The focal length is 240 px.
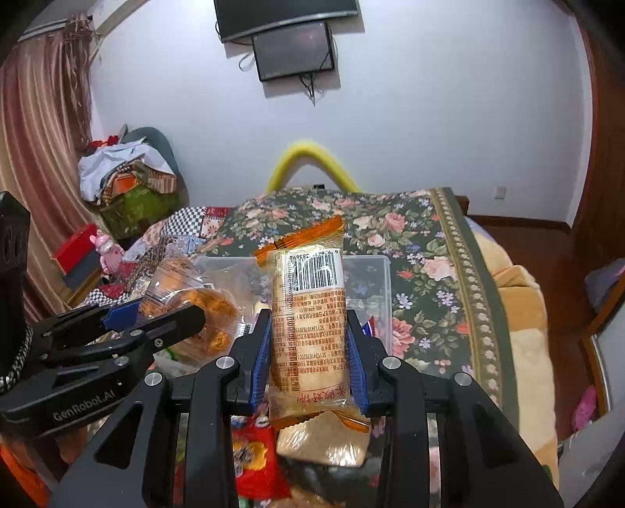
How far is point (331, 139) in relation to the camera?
1207mm

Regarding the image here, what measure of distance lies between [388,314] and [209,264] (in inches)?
9.33

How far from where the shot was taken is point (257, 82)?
3.432 ft

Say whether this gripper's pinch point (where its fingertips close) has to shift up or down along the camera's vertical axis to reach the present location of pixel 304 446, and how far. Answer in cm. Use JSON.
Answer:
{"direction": "down", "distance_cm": 11.5}

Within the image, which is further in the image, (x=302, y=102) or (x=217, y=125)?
(x=217, y=125)

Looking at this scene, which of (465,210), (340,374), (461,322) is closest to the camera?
(340,374)

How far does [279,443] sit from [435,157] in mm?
1442

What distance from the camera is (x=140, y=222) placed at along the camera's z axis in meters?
1.04

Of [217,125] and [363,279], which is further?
[217,125]

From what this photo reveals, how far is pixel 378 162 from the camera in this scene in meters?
1.24

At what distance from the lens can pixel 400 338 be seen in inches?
9.96

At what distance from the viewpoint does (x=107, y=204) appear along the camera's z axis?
1.08 metres

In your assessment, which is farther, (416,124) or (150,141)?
(150,141)

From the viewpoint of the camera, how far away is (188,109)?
3.860 ft

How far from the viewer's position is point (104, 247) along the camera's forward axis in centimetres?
75.2

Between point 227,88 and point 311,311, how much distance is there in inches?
57.83

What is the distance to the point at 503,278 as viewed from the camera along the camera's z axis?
26.4 centimetres

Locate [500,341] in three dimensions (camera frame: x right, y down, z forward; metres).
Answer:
(0.229, 0.096, 0.201)

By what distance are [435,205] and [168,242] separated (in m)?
0.94

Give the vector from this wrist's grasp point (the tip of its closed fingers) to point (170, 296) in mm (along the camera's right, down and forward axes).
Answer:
(-93, -11, 18)

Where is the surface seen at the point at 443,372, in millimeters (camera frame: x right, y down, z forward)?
(145, 118, 203)

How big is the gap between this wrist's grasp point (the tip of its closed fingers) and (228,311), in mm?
61

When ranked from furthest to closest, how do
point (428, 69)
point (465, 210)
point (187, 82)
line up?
point (187, 82) > point (428, 69) > point (465, 210)

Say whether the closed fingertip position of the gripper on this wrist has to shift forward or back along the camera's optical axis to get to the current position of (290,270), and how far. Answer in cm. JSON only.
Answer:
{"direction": "back", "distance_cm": 2.0}

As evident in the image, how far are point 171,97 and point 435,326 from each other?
5.739 ft

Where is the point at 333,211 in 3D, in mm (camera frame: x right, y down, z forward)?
(70, -119, 598)

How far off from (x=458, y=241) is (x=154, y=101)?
183.2 centimetres
